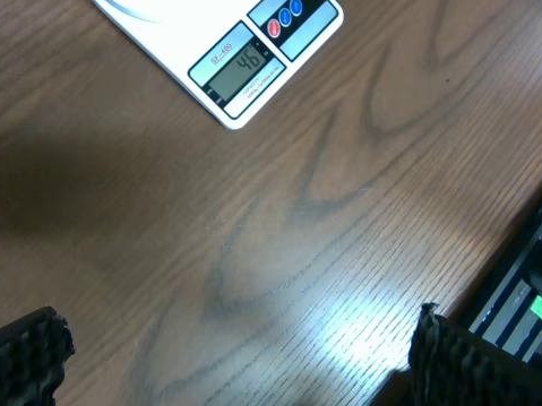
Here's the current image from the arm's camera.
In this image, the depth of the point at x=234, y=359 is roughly 0.296 metres.
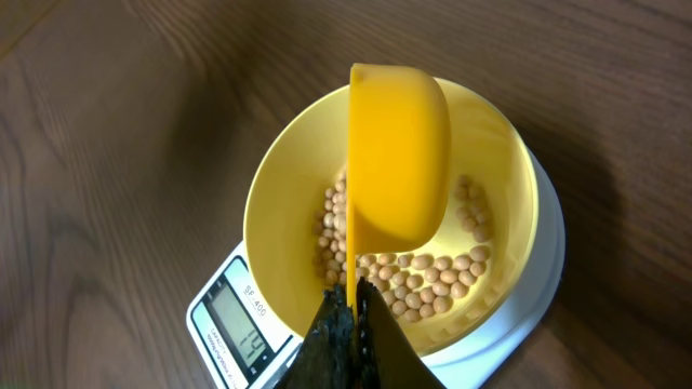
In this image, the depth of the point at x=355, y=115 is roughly 0.099 metres.
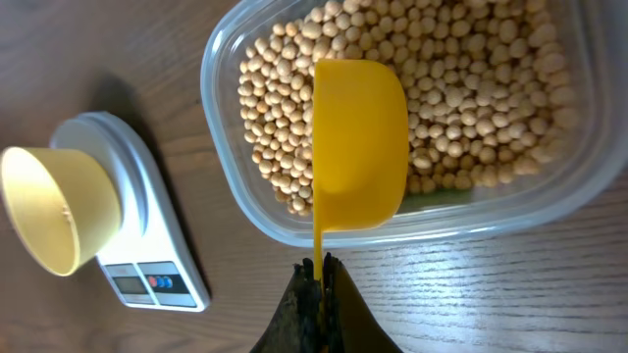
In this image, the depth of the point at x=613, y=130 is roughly 0.090 metres.
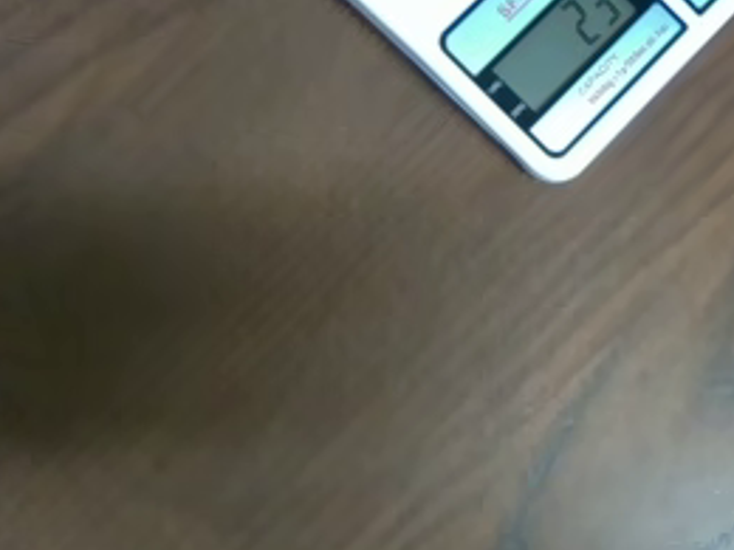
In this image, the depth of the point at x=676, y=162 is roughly 0.312 metres.
